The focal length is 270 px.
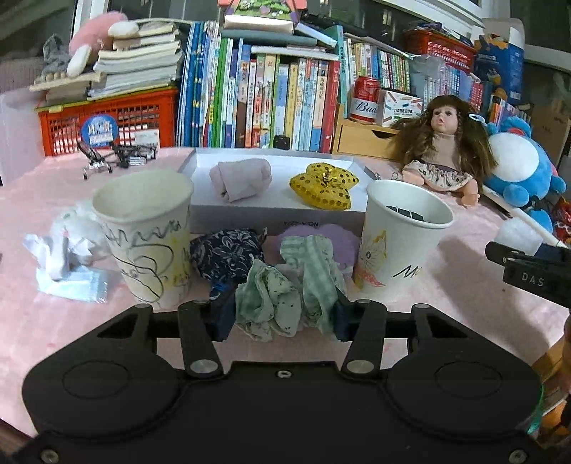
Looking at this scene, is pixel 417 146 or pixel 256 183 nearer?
pixel 256 183

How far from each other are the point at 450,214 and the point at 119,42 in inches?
26.67

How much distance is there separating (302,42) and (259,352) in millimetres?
602

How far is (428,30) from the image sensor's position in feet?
1.681

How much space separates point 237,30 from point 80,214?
49.5 cm

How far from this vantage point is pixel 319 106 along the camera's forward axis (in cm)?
59.4

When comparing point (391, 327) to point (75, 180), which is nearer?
point (391, 327)

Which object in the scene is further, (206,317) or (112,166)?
(112,166)

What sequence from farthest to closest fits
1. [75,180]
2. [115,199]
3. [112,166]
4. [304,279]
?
[112,166], [75,180], [115,199], [304,279]

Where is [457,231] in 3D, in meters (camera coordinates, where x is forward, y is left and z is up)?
(0.353, -0.270, -0.009)

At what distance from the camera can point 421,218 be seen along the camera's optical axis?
214mm

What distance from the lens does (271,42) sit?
495mm

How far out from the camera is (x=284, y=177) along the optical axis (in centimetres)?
43.2

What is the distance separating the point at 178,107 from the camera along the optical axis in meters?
0.515

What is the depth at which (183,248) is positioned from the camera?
0.179 metres

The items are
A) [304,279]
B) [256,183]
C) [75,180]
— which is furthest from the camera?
[75,180]

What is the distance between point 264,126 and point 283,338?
52.7 centimetres

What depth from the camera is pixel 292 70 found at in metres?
0.547

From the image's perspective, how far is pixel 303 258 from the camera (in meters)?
0.148

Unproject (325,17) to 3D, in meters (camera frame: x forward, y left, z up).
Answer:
(0.511, -0.103, 0.518)

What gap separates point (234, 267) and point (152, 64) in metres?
0.479

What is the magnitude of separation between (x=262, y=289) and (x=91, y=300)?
0.518 ft

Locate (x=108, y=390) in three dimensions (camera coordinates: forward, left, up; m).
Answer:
(0.042, 0.040, -0.038)
